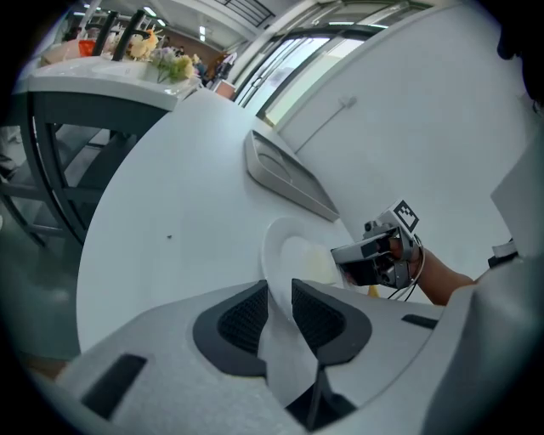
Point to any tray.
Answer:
<285, 174>
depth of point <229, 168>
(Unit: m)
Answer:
Roughly 0.19 m.
